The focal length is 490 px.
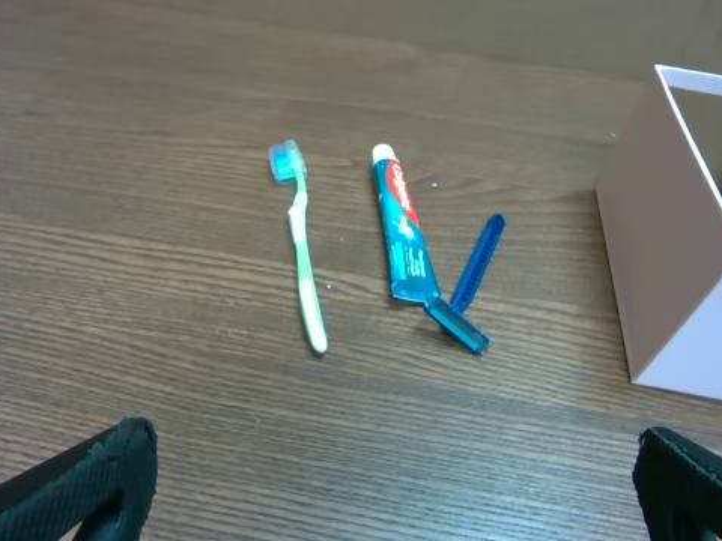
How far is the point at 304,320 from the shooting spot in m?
0.277

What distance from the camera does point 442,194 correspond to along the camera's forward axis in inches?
14.27

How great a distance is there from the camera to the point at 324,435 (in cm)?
23.1

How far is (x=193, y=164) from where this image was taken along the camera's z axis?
37.4cm

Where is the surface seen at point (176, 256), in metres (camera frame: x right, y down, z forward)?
(-0.112, -0.009, 0.308)

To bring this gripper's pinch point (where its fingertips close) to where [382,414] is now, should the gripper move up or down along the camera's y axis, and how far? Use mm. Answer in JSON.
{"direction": "down", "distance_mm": 36}

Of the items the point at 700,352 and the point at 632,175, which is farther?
the point at 632,175

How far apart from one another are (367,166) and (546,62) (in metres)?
0.297

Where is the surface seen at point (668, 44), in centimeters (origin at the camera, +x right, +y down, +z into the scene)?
(33.1, -24.4, 49.6)

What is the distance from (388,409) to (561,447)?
8.6cm

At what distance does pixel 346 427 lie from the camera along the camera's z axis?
23.4 cm

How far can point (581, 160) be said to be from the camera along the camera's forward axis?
405mm

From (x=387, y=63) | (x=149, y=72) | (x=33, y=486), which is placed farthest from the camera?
(x=387, y=63)

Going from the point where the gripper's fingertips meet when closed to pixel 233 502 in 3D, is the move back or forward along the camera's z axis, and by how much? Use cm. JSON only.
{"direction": "forward", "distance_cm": 11.5}

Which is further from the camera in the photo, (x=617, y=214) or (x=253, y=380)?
(x=617, y=214)

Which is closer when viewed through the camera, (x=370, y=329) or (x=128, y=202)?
(x=370, y=329)

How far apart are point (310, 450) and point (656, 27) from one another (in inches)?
21.41

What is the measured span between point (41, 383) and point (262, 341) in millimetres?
104

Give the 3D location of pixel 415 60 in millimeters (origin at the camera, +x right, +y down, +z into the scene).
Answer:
(60, -225, 520)

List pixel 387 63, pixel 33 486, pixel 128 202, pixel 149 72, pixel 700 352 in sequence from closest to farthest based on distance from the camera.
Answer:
pixel 33 486, pixel 700 352, pixel 128 202, pixel 149 72, pixel 387 63

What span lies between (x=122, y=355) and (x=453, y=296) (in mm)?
183

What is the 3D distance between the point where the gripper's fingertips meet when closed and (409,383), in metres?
0.160

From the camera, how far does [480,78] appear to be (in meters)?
0.501

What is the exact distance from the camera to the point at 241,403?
0.241m

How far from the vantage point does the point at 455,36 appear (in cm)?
53.6

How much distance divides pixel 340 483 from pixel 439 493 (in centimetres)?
4.4

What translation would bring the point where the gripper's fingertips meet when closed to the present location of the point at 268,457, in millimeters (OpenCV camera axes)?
(-48, 50, 129)
